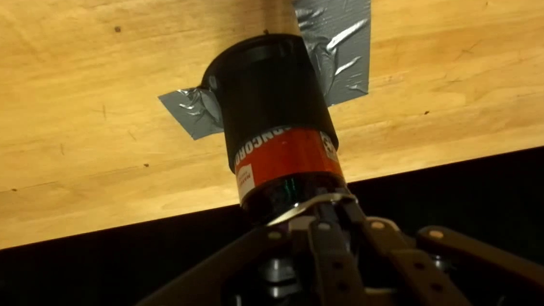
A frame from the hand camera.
What's the length of the vector from the surface at column 134, row 201 to the orange label at pixel column 291, row 152 in centimetres?
Answer:
29.6 centimeters
Is the surface at column 134, row 201 farther from the camera than the orange label at pixel column 291, row 152, or is it the other way around?
Answer:
The surface at column 134, row 201
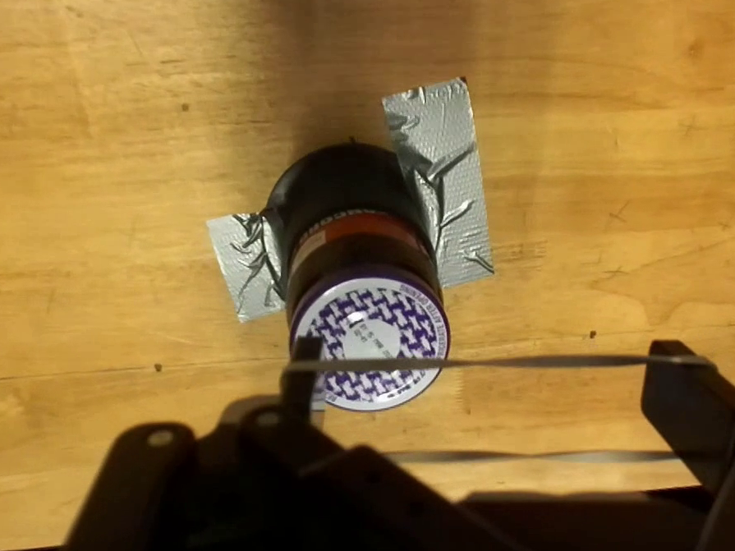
What's the length of the vector from the surface at column 691, row 220 to the surface at column 463, row 11 in centimetres?
Answer:
19.7 centimeters
